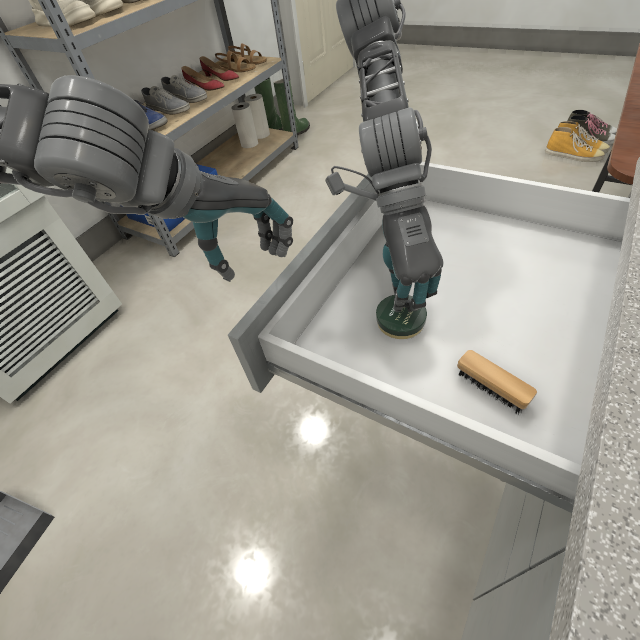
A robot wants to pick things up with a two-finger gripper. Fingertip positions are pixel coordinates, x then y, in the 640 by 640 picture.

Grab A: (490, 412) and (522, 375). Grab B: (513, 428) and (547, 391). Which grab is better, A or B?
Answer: A

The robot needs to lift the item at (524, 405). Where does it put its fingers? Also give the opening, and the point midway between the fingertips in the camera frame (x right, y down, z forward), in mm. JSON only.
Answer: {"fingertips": [[471, 397], [505, 369]], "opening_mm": 70, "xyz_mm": [232, 86, 544]}

